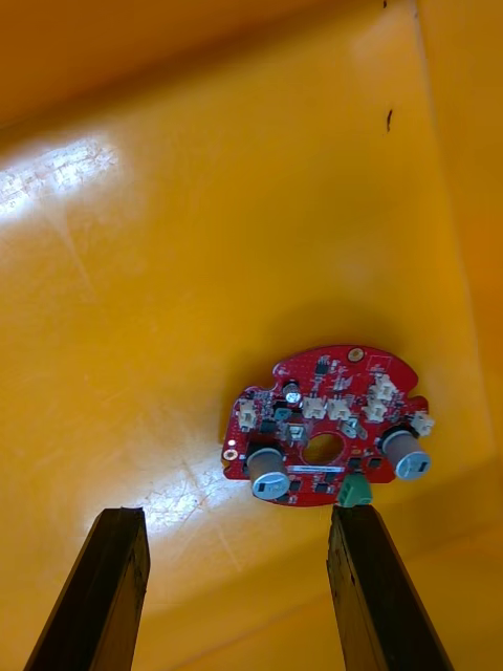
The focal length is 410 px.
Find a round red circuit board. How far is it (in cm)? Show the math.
Pixel: (326, 425)
Edge pixels: (226, 426), (433, 426)
Span in pixels = 433 - 226 = 207 px
Actual span ≈ 9.1 cm
Distance = focal length * actual span / span in pixels = 410 * 9.1 / 207 = 18.0 cm
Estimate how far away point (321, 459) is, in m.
0.194
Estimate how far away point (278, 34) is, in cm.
14.0
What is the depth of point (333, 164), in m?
0.158
